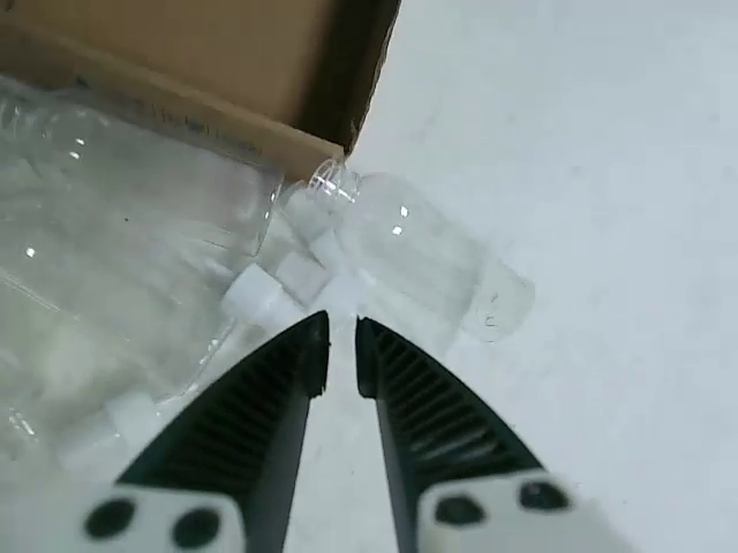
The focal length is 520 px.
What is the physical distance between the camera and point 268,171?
0.843 feet

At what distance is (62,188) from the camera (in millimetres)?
236

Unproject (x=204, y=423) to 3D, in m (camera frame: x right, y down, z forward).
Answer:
(-0.032, 0.027, 0.096)

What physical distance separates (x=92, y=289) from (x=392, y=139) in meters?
0.16

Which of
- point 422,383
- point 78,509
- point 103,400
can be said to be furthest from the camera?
point 103,400

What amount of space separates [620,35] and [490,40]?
0.09 metres

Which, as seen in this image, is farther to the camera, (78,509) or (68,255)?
(68,255)

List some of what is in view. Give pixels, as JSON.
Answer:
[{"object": "brown cardboard box", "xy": [150, 99]}]

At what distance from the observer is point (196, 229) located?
246mm

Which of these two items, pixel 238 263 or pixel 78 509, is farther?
pixel 238 263

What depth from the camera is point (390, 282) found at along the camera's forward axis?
26.4 centimetres

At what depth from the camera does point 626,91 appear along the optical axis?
1.064 feet

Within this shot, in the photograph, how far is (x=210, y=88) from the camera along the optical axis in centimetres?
25.8

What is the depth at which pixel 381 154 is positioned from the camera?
277mm

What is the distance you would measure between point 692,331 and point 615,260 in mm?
62

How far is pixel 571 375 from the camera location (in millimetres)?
280

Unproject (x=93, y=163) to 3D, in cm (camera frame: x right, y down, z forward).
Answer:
(-13.2, -5.3, 24.1)

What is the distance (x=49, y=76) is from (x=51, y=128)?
0.079 feet
